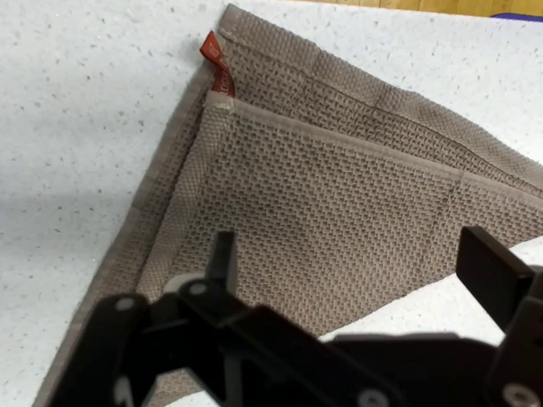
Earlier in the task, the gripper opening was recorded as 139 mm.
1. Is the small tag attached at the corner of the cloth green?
No, it is reddish-orange.
2. Tell me the distance from the camera to the folded brown towel @ [322, 186]. Use a full sentence.
Judging by eye, the folded brown towel @ [322, 186] is 292 millimetres from the camera.
3. What's the camera's distance to the surface at [272, 157]? Use a full sentence.
The surface at [272, 157] is at a depth of 274 millimetres.
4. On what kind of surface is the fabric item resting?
A white speckled surface.
5. which of the surface at [271, 128] and the surface at [352, 249] does the camera see from farther away
Use a full sentence.
Of the surface at [271, 128] and the surface at [352, 249], the more distant from the viewpoint is the surface at [352, 249].
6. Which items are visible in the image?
A folded cloth with a tag, black gripper parts, and a partly visible blue-purple object.
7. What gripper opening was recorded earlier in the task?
The recorded gripper opening was 139 mm.
